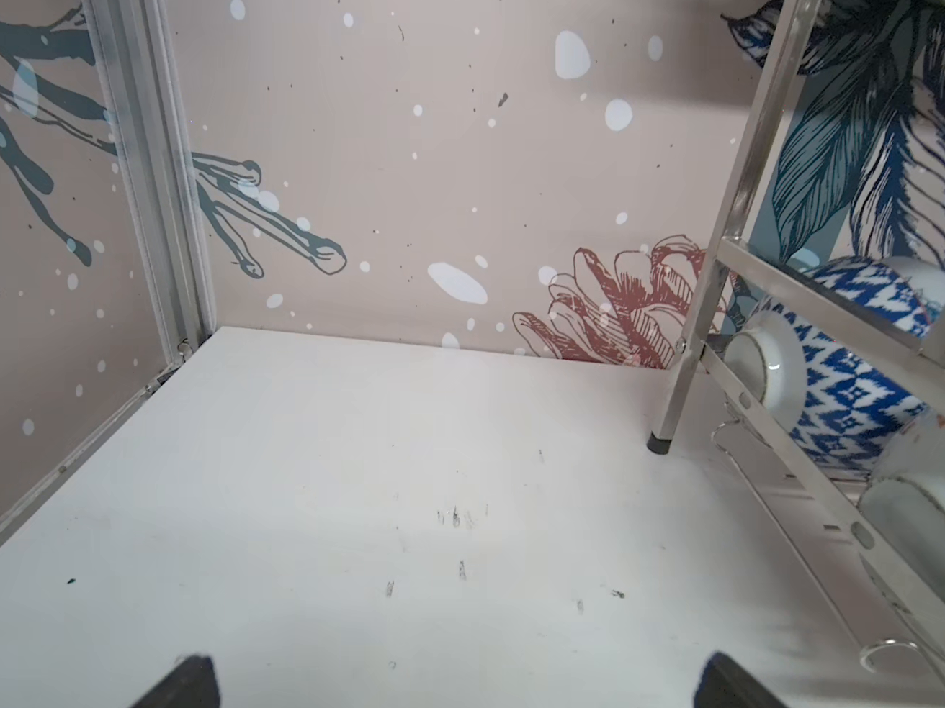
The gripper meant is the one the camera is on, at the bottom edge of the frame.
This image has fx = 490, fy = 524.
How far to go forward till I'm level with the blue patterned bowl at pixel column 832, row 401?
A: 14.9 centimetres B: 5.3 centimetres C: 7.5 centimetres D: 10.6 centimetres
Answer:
A
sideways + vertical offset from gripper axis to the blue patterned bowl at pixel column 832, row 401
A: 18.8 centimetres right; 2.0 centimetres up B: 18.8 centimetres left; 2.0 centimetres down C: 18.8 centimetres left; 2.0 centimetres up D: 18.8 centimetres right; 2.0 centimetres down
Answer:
D
